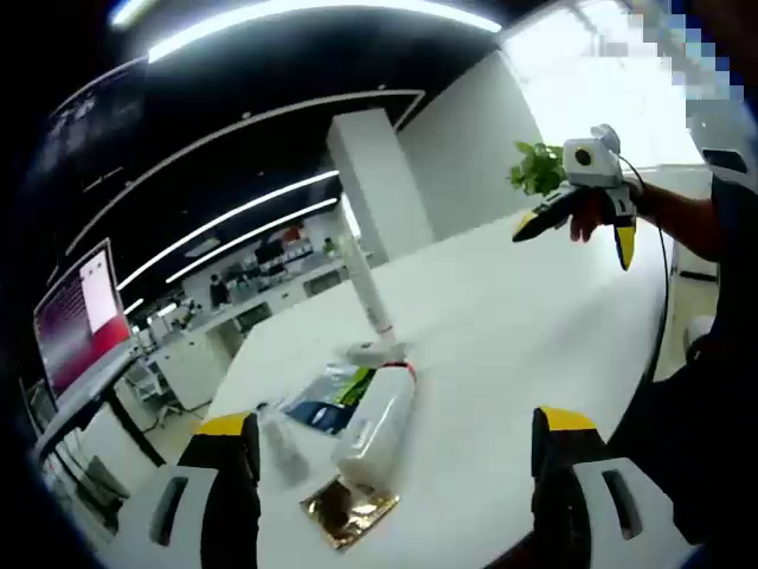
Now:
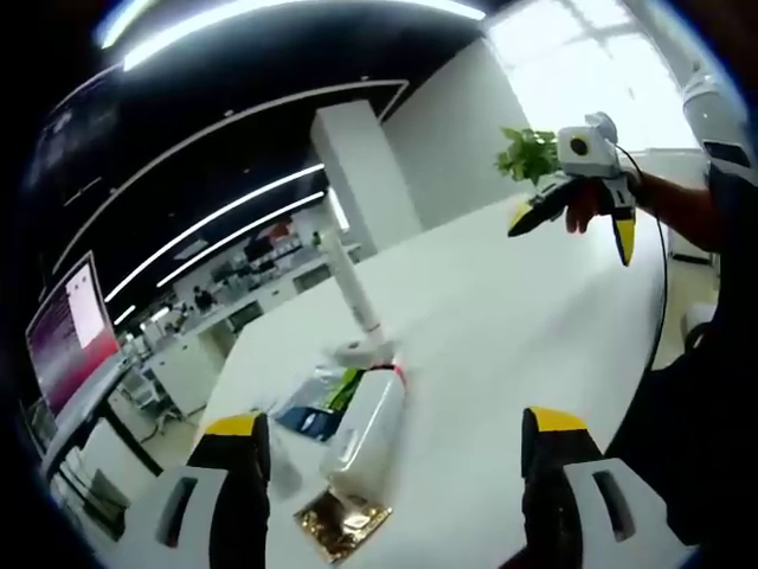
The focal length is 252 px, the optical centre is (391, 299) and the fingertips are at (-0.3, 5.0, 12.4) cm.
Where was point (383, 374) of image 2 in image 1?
[395, 371]
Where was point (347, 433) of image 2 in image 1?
[360, 423]
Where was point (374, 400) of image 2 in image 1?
[387, 395]
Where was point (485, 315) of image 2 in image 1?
[493, 322]
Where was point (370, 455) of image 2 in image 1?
[382, 446]
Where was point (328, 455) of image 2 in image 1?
[339, 445]
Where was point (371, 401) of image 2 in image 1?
[384, 396]
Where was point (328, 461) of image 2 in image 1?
[340, 450]
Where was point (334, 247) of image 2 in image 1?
[352, 249]
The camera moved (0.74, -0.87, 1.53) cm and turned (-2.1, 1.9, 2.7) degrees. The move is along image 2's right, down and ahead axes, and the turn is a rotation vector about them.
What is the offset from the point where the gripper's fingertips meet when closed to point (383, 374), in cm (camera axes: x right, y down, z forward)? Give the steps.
In image 1: (395, 371)
Lens distortion: small
Without the rotation = (395, 371) rotated by (2.1, -1.9, -2.7) degrees = (390, 361)
Parallax in y = 361 - 374 = -13 px
Pixels from centre = 361 - 299 = 62 px
Depth = (focal length * move down - pixels from centre * move ahead) / parallax = (252 * (-0.87) - 62 * 1.53) / (-13) = (-219.24 - 94.86) / (-13) = -314.1 / (-13) = 24.2 cm
Right of the camera ~ -0.8 cm
Down from the camera ~ 7.5 cm
From the fingertips = (right, down, depth) - fingertips = (-0.8, 7.5, 24.2) - (-0.3, 5.0, 12.4) = (-0.5, 2.5, 11.8) cm
If I closed now, would that point be between the fingertips? no
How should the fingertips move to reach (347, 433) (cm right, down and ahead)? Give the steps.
In image 1: (360, 423)
Lens distortion: too large to triangulate
Depth by eye ~ 17.4 cm
Right of the camera ~ -3.4 cm
Down from the camera ~ 10.4 cm
From the fingertips = (right, down, depth) - fingertips = (-3.4, 10.4, 17.4) - (-0.3, 5.0, 12.4) = (-3.1, 5.4, 5.0) cm
If I closed now, would that point be between the fingertips? no
